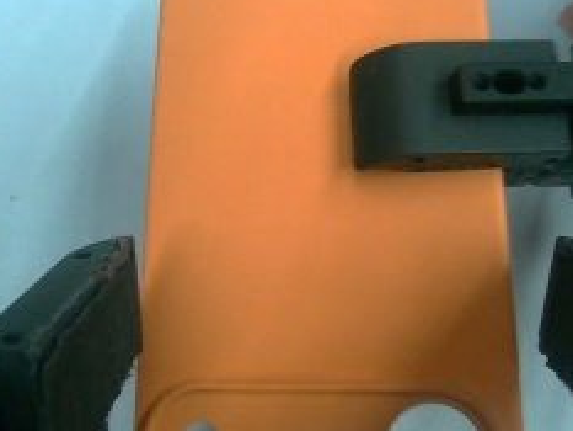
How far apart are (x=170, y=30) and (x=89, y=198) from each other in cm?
10.5

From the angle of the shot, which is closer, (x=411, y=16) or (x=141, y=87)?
(x=411, y=16)

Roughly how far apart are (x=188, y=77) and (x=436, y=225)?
0.154 ft

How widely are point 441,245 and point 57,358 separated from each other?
0.188ft

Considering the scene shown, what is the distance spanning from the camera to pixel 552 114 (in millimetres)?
85

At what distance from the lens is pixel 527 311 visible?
199 mm

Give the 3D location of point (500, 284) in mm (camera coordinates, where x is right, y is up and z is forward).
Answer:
(33, -11, 82)

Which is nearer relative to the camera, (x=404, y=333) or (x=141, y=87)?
(x=404, y=333)

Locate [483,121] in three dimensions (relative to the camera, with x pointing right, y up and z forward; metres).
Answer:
(0.031, 0.015, 0.084)

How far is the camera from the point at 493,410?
0.080 m

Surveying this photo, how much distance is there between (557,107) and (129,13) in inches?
6.45

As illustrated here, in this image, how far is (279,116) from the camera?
0.088 meters

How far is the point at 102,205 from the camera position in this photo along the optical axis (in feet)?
0.596

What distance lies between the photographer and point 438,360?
8.0 cm

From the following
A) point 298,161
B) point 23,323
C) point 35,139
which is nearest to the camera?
point 23,323

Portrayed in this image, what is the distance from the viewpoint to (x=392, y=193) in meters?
0.087

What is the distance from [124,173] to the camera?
0.186 metres

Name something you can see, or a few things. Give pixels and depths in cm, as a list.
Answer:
- case [328,245]: 8.5 cm
